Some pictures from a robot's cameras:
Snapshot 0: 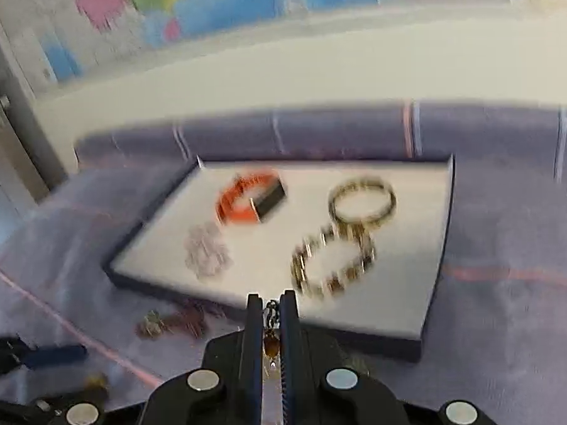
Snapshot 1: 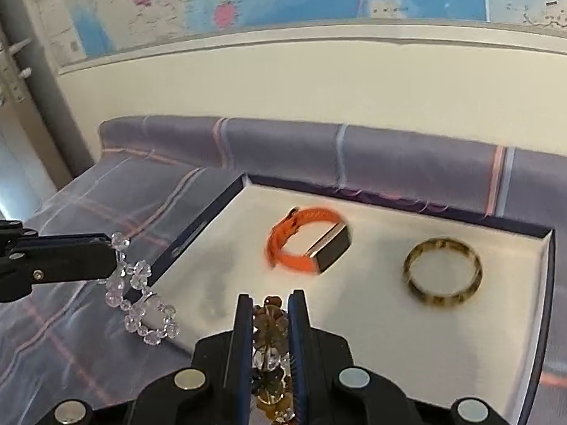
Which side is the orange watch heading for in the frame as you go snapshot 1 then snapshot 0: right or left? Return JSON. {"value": "left"}
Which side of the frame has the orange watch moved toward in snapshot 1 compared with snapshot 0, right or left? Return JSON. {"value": "right"}
